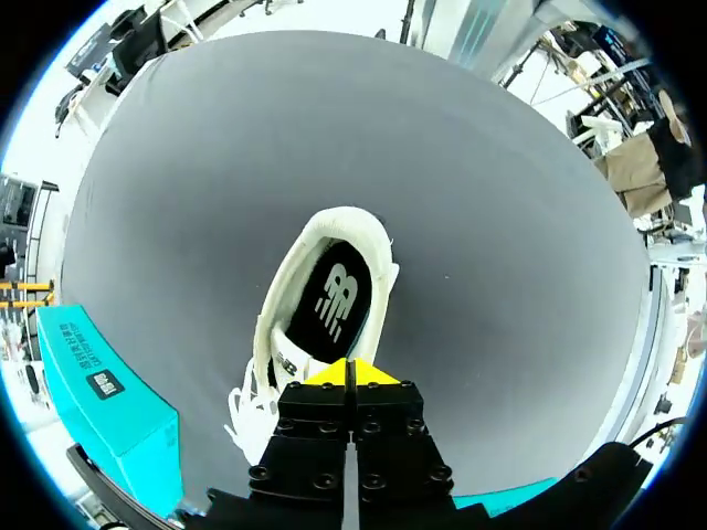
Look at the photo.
Question: What's the z-distance of point 324,142 from the camera? (in cm)
Answer: 23.3 cm

Question: I want to know how far point 483,421 is from the camera. (in cm)
Answer: 21.9 cm

Question: Give me the depth of the black insole at 329,299. (in cm)
Answer: 18.8 cm

Question: Tell me how far into the scene point 394,181 sits, measured from the camera. (in cm)
Answer: 23.1 cm

Question: How much distance separates the camera from point 494,184? (in cm)
Answer: 23.1 cm

Question: Tell me if point 180,278 is nearer to the camera than 42 cm. True or false?
Answer: true

Question: I want to know how far point 186,263 is from the camera. (in cm)
Answer: 22.8 cm

Question: What is the distance between the camera and point 439,256? (in cm)
Answer: 22.8 cm

